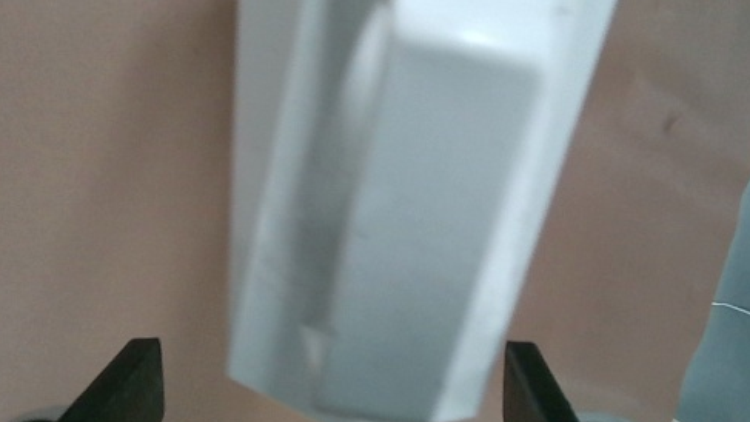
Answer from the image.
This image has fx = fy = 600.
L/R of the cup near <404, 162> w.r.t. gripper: right
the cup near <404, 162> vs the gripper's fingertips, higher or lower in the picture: higher
